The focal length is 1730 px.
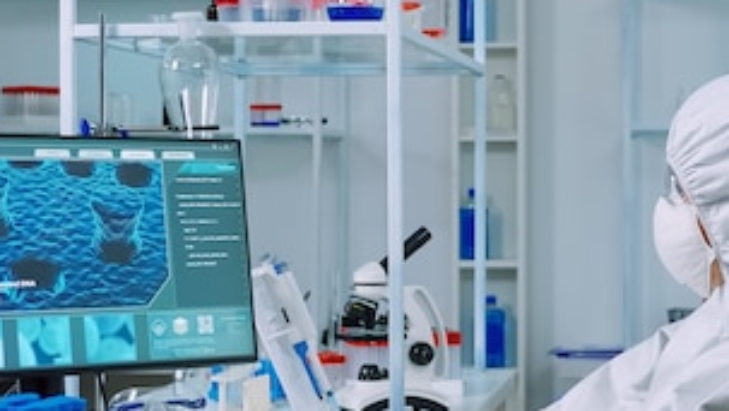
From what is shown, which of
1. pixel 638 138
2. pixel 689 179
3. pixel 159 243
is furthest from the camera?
pixel 638 138

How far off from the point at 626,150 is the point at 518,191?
401 millimetres

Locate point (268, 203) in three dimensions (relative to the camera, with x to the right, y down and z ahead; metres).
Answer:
(-0.31, -0.01, 5.63)

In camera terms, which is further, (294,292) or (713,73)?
(713,73)

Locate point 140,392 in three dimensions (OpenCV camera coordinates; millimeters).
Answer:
(-410, 344, 3175)

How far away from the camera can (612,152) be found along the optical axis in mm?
5528

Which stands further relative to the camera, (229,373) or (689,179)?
(229,373)

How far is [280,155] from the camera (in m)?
5.63

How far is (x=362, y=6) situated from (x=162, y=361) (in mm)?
692

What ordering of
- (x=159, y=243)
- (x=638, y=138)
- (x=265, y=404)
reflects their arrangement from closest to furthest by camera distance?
(x=159, y=243) < (x=265, y=404) < (x=638, y=138)

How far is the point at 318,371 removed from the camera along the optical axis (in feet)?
9.04

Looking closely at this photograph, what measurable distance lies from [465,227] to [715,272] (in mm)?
3223

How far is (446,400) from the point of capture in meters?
3.06

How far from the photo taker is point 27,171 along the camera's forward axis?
90.0 inches

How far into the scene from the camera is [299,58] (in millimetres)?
3359

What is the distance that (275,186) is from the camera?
563cm

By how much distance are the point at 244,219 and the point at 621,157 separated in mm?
3120

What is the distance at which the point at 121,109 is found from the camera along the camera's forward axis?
17.4ft

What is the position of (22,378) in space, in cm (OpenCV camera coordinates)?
(-45, 23, 228)

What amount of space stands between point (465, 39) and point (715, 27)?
82 centimetres

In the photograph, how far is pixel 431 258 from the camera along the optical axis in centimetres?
559

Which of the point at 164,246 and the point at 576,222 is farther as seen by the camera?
the point at 576,222

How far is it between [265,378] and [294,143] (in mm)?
2796
